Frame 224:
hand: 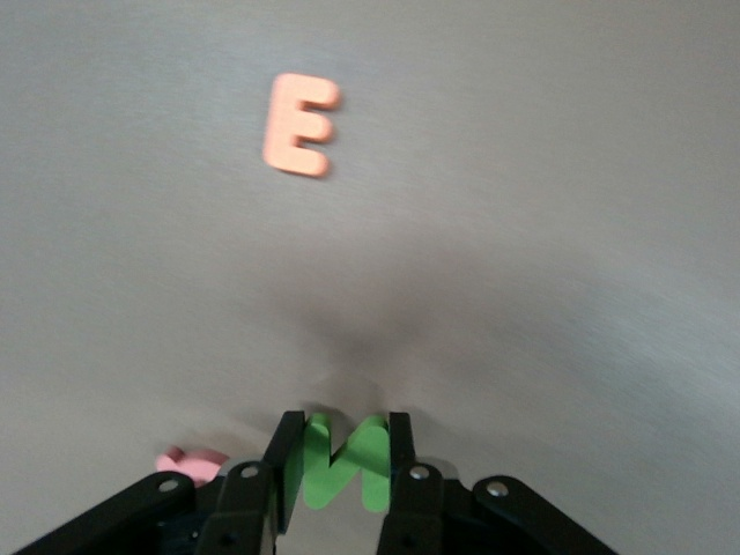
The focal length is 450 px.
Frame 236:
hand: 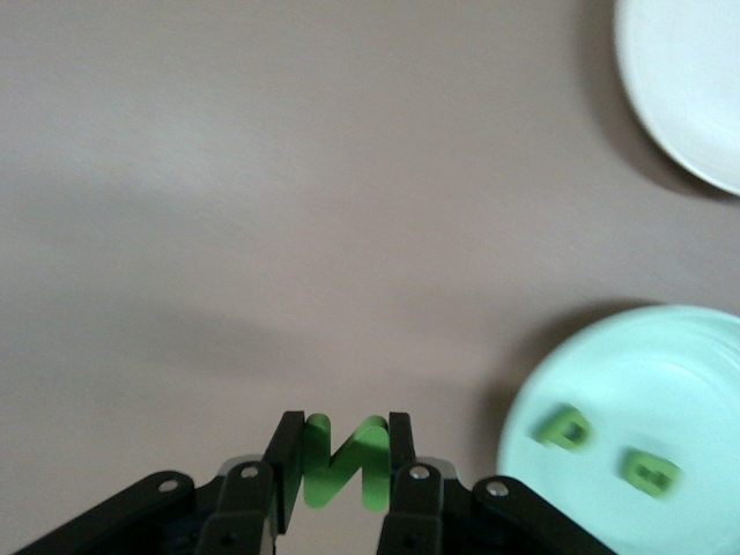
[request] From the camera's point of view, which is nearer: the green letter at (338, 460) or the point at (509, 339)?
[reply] green letter at (338, 460)
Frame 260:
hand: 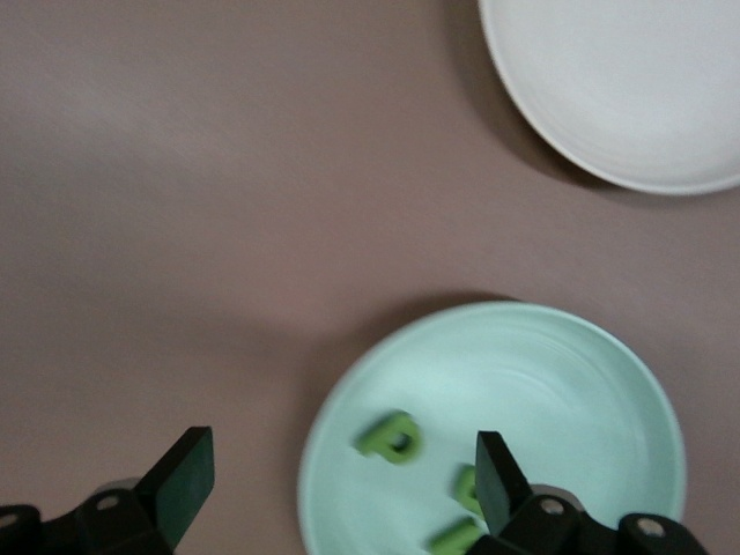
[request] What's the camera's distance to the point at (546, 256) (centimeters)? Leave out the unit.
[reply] 24.1
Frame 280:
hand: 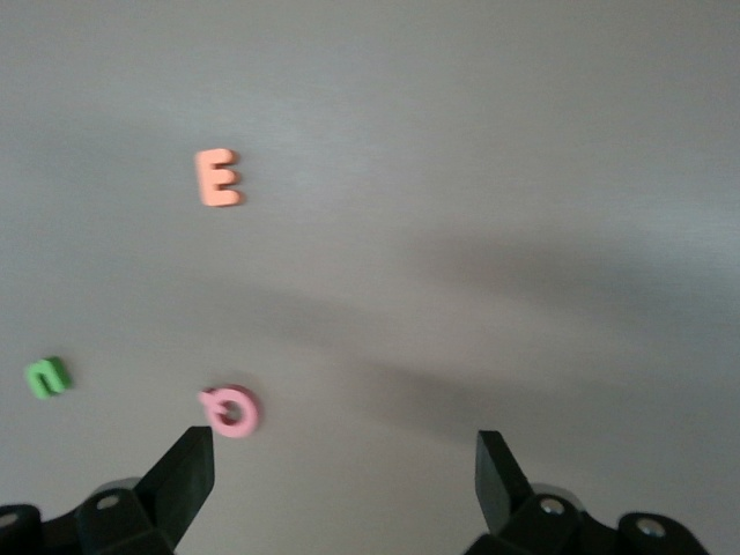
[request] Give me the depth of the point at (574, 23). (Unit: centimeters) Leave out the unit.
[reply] 21.9
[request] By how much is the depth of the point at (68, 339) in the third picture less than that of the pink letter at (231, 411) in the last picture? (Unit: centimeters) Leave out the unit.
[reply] 5.6
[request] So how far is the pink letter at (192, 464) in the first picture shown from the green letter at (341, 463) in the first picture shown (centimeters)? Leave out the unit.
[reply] 6.1
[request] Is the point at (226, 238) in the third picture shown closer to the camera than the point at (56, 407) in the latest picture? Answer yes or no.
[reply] Yes
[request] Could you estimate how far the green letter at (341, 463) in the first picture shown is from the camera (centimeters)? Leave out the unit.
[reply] 15.0
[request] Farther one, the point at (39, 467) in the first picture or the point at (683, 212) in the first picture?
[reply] point at (39, 467) in the first picture
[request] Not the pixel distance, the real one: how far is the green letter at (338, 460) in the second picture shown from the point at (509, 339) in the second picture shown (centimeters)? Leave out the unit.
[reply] 17.0
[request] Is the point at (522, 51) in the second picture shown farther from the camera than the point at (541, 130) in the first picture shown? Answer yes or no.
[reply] Yes
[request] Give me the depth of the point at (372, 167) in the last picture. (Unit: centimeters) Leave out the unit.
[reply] 24.7
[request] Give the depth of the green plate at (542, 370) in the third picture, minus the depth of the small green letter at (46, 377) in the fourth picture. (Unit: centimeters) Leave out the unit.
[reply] -6.4
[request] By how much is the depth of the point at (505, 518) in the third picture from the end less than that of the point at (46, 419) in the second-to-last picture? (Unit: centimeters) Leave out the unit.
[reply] 13.5
